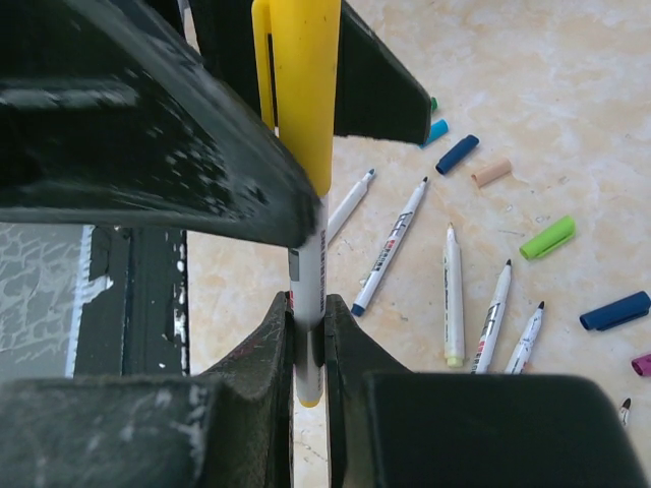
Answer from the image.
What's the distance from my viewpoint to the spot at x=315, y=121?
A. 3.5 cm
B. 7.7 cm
B

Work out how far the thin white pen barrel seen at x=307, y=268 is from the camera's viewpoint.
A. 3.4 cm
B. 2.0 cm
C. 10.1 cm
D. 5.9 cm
C

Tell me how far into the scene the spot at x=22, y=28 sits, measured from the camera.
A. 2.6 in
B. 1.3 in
A

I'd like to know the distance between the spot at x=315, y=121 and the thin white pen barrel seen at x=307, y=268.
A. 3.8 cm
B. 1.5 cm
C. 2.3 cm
A

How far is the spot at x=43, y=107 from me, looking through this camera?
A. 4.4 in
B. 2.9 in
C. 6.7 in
B

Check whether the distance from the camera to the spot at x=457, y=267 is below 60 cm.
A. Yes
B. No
A

